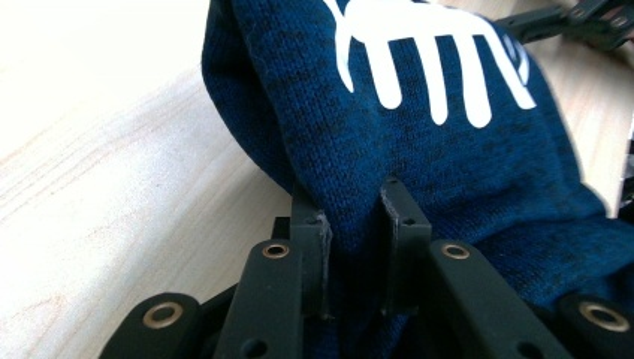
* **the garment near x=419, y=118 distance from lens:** 10.5 cm
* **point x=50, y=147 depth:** 13.3 cm
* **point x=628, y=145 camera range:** 25.9 cm
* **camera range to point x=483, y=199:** 12.5 cm
